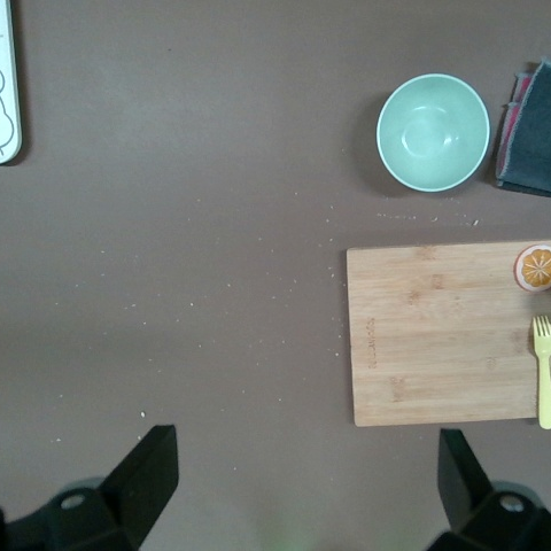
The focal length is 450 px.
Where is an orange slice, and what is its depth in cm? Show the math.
Position in the image: (538, 266)
Edge pixels: (538, 245), (538, 290)
Size in the image = 290 - 245 = 45 px
Actual size: about 5.6 cm
Depth = focal length * actual size / size in the image = 450 * 5.6 / 45 = 56.0 cm
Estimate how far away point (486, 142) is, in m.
0.470
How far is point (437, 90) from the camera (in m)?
0.474
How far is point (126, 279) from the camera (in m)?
0.555
